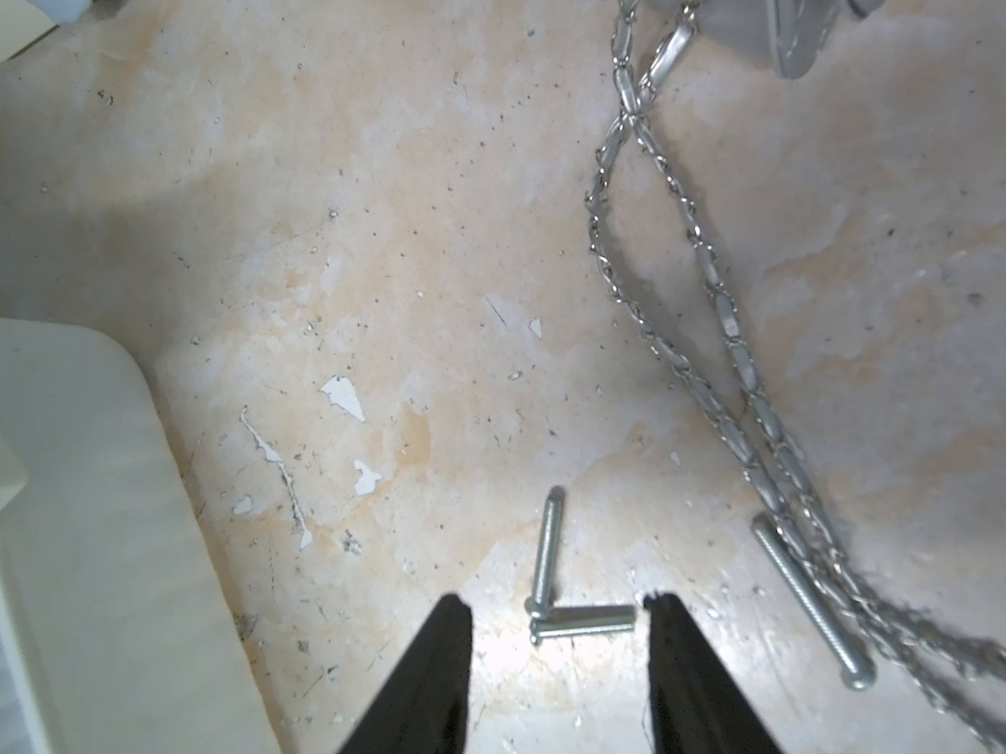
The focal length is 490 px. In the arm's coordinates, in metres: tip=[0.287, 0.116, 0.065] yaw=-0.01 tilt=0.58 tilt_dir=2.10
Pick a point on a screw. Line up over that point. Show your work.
Screw: pixel (539, 602)
Going straight down, the gripper lands at: (591, 532)
Offset right in the image ~ -0.016 m
Offset up in the image ~ -0.021 m
Image right, in the arm's axes = (cos(yaw), sin(yaw)) = (cos(-0.01), sin(-0.01)) = (1.000, -0.010)
Image up, in the arm's axes = (-sin(yaw), cos(yaw)) = (0.010, 1.000)
Move = offset right * image right + offset up * image up = -0.016 * (1.000, -0.010) + (-0.021) * (0.010, 1.000) = (-0.016, -0.021) m
New position = tip + move = (0.287, 0.116) + (-0.016, -0.021) = (0.271, 0.095) m
Length of the move = sqrt((-0.016)**2 + (-0.021)**2) = 0.026 m
Lined up already (within 0.02 m)? 0.026 >= 0.02, so no
